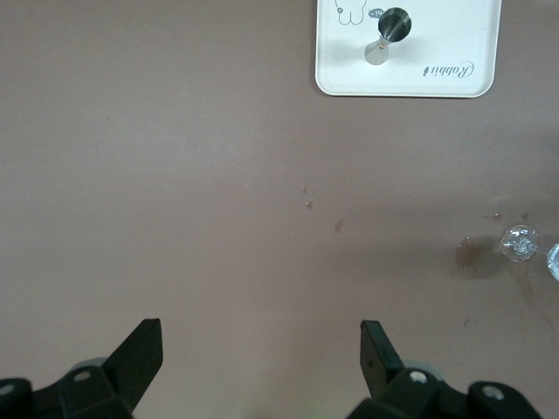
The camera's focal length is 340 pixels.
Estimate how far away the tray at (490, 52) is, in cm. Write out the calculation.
Actual size ≈ 31.2 cm
Opposite edges: (315, 49), (496, 49)
Size in pixels = 496 - 315 = 181 px
Depth = focal length · actual size / size in pixels = 340 · 31.2 / 181 = 58.6 cm
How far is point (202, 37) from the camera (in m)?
0.597
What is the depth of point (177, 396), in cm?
69.5
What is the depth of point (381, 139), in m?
0.611
